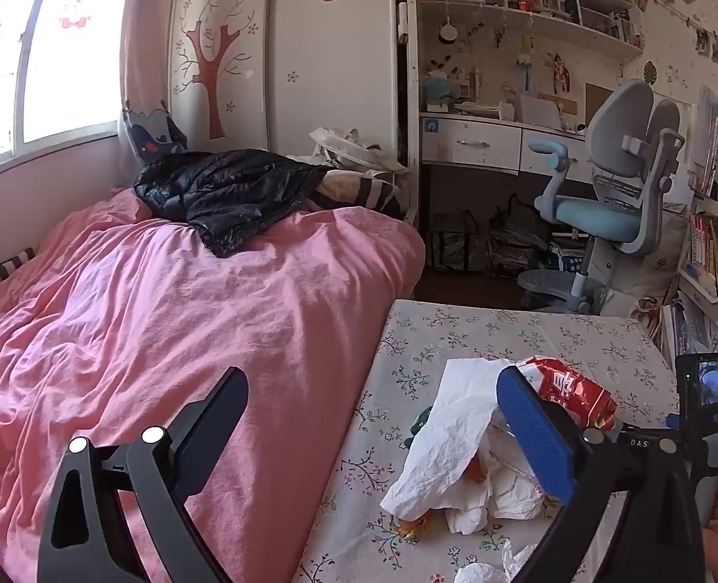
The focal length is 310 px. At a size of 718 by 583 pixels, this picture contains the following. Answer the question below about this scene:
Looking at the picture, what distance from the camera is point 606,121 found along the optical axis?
1.736 feet

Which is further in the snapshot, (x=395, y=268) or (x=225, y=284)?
(x=395, y=268)

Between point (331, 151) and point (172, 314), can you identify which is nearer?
point (172, 314)

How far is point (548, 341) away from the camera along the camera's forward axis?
41.7cm

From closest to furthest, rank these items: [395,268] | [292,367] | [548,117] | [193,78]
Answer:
[292,367]
[395,268]
[193,78]
[548,117]

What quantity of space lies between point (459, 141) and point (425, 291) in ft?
2.30

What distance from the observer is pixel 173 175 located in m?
0.96

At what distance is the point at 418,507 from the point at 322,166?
0.84 meters

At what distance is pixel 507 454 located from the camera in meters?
0.23

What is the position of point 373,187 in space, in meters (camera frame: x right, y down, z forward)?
(0.038, -0.284, 0.815)

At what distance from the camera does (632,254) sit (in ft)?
2.03

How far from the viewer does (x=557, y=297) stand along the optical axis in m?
1.03

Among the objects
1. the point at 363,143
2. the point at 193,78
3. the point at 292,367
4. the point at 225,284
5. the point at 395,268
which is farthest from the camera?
the point at 193,78

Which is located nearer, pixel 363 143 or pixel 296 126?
pixel 363 143

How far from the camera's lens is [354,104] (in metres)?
1.09

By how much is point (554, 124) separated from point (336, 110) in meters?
1.18

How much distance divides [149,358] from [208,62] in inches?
58.86

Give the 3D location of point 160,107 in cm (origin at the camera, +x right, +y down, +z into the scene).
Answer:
(-90.0, -81.1, 99.1)

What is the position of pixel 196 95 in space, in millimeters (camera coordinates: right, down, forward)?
(-822, -967, 1161)

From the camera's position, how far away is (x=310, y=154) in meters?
1.23

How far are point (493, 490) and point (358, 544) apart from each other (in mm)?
128

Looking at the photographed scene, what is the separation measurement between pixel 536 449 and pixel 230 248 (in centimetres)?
60.9

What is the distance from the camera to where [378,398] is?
13.65 inches
